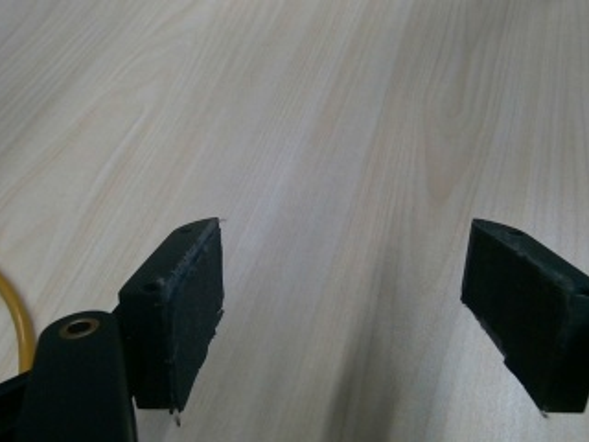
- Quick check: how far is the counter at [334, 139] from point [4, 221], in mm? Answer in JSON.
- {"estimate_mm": 160}
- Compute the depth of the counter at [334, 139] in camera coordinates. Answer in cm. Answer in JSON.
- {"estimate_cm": 19.6}
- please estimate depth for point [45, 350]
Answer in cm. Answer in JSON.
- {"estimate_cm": 6.3}
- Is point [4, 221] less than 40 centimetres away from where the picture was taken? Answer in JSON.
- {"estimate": true}
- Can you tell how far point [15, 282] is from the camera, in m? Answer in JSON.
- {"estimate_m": 0.173}
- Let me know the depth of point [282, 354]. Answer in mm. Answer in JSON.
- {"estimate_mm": 148}
